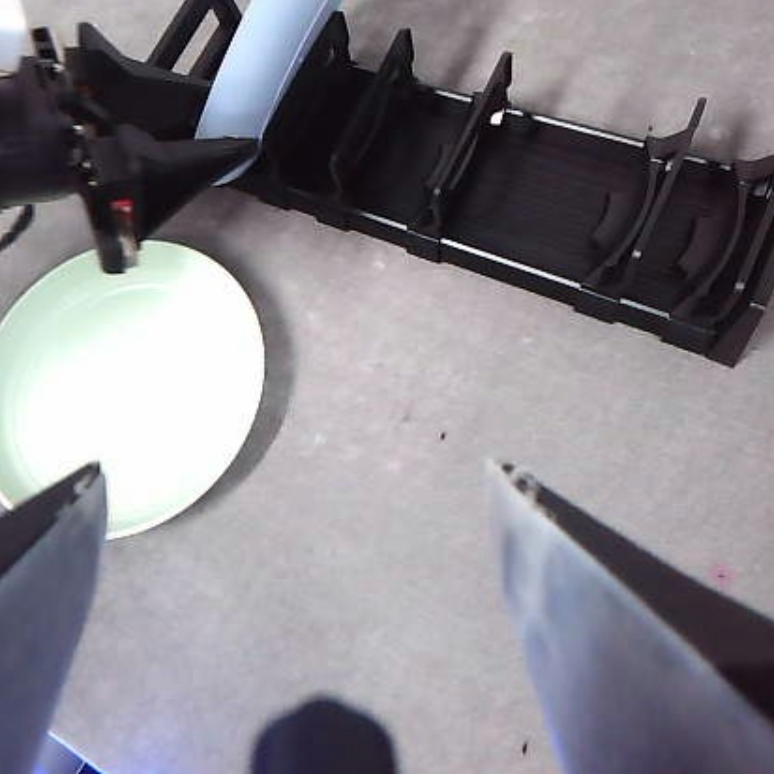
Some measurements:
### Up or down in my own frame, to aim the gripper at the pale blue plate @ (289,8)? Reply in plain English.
To aim directly at the pale blue plate @ (289,8), the end effector must shift, in its own frame, up.

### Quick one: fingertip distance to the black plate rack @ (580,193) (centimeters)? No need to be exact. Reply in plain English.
The distance separating the black plate rack @ (580,193) from the fingertips is 44 centimeters.

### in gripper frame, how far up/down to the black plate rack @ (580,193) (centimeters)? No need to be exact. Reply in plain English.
The gripper's vertical error to the black plate rack @ (580,193), expressed in its own frame, is 4 centimeters down.

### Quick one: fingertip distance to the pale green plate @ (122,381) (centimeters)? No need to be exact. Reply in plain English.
The distance separating the pale green plate @ (122,381) from the fingertips is 44 centimeters.

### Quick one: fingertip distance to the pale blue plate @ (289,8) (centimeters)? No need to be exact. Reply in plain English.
The distance separating the pale blue plate @ (289,8) from the fingertips is 35 centimeters.

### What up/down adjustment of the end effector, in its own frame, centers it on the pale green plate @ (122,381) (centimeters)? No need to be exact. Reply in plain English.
For the arm to point straight at the pale green plate @ (122,381), its up/down shift in the end effector's frame is 17 centimeters down.

